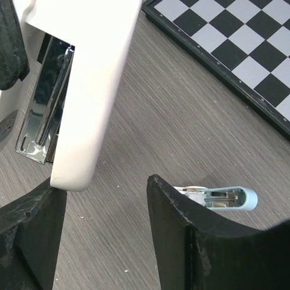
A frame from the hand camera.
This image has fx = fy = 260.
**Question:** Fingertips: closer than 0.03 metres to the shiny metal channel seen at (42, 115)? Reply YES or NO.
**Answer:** NO.

